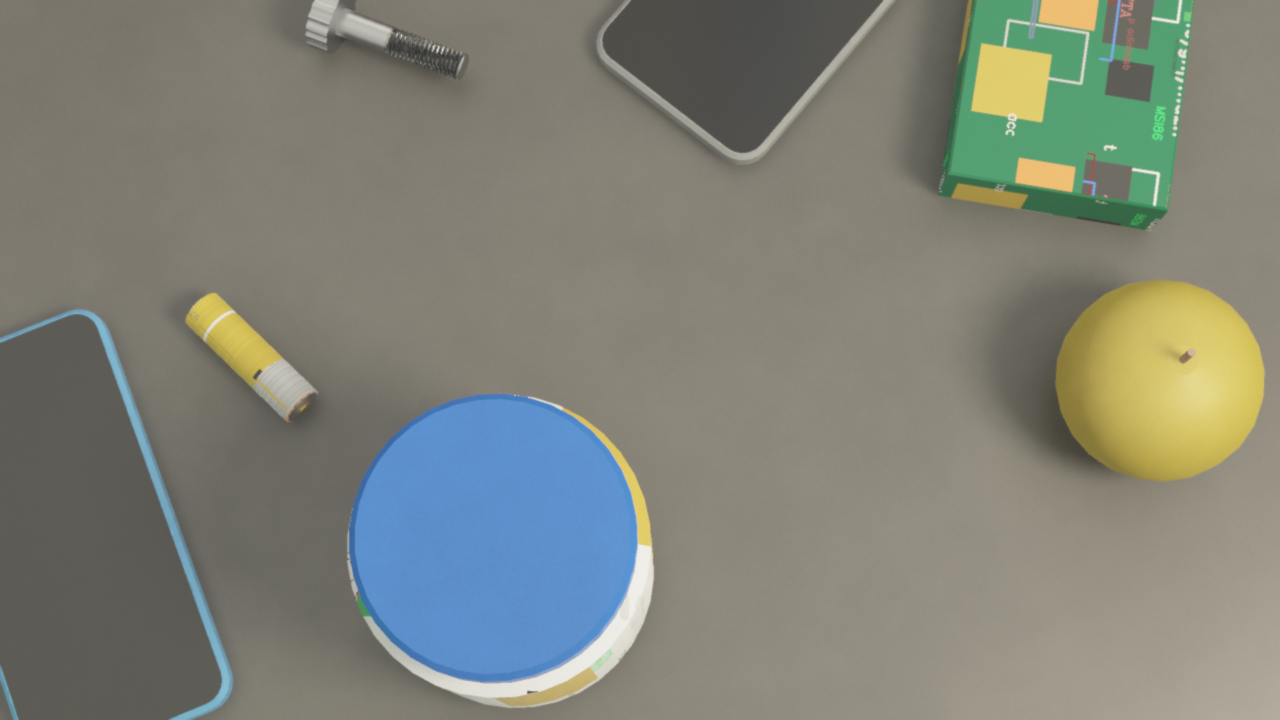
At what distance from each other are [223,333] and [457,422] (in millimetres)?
130

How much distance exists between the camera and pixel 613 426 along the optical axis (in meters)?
0.632

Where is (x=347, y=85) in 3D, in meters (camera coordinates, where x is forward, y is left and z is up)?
(0.661, 0.103, 0.097)

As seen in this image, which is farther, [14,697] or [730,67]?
[730,67]

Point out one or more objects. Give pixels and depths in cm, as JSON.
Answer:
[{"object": "jar", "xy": [502, 550], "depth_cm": 52.6}, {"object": "battery", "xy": [251, 357], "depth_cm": 62.5}]

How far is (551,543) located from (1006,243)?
8.35 inches

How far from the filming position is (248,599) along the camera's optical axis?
0.621 metres

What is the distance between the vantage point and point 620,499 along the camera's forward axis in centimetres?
52.9

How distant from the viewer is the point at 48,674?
0.609 meters

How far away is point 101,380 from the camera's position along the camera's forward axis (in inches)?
24.82

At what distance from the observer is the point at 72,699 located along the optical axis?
1.991 ft

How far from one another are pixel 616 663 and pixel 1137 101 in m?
0.255

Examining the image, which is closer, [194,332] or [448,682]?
[448,682]

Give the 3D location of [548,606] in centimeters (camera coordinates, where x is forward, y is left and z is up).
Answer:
(52.3, 2.6, -6.9)

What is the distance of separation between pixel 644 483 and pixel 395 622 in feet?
0.427

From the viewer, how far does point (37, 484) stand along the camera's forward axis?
0.623m

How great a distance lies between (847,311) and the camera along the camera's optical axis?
63.9 centimetres

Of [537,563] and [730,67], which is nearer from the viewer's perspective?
[537,563]
